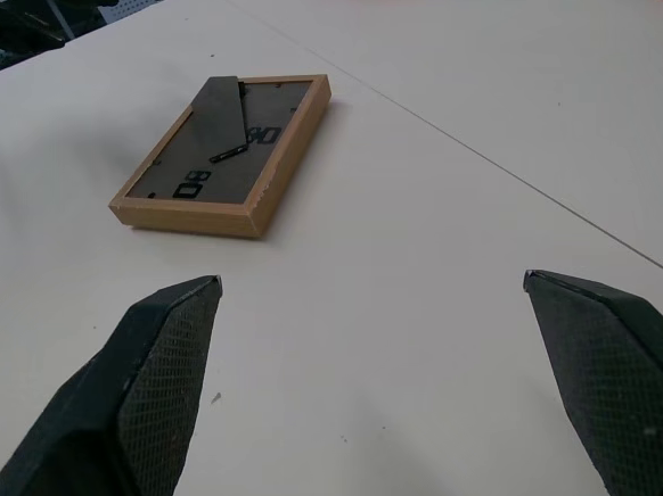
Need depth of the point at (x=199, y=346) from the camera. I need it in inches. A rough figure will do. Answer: 3 inches
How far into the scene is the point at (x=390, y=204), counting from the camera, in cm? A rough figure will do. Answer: 26 centimeters
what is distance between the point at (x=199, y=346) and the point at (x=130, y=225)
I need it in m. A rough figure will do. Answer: 0.24 meters
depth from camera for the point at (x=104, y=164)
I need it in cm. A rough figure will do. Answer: 37 centimeters
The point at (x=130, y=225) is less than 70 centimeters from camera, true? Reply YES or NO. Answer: YES
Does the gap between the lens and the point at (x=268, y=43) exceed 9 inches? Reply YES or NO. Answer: YES
